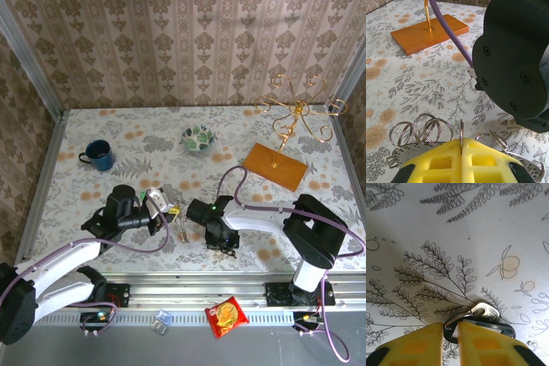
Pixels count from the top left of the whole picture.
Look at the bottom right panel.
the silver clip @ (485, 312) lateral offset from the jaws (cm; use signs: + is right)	2.1
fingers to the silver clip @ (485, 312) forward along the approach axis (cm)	0.5
